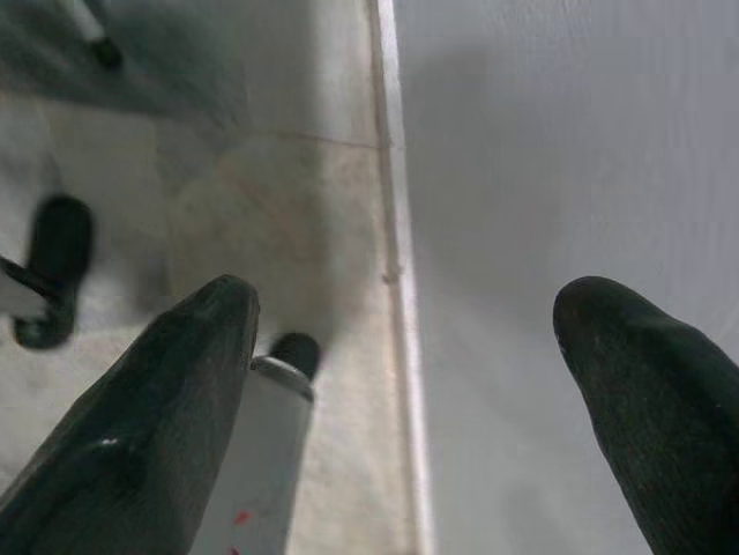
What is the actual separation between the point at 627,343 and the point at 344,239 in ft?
1.846

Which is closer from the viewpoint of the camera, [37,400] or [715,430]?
[715,430]

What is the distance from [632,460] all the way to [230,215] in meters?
0.598

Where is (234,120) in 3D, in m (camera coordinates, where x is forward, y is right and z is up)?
(0.608, -0.176, 0.197)

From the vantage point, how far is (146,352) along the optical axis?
0.067 metres

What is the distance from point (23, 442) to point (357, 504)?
463 mm

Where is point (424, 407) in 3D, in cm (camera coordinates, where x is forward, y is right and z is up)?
(65.8, 7.7, -19.0)

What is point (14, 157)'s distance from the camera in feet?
1.936

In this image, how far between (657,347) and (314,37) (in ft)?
2.089

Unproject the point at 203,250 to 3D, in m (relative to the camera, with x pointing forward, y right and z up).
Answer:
(0.620, -0.220, 0.029)

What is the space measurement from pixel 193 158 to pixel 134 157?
74 mm

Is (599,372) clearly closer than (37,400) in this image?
Yes

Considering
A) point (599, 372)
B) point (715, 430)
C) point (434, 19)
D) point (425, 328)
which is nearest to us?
point (715, 430)

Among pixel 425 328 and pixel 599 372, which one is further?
pixel 425 328

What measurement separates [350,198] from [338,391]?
0.268 metres

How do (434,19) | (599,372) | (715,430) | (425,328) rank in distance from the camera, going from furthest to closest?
(425,328) > (434,19) > (599,372) > (715,430)

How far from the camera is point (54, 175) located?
59.5 cm

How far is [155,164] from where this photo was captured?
0.604 meters

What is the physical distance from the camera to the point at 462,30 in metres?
0.505

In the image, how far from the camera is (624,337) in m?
0.077

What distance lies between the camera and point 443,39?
52.6 centimetres

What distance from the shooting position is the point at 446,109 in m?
0.553

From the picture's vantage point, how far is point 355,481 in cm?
67.9
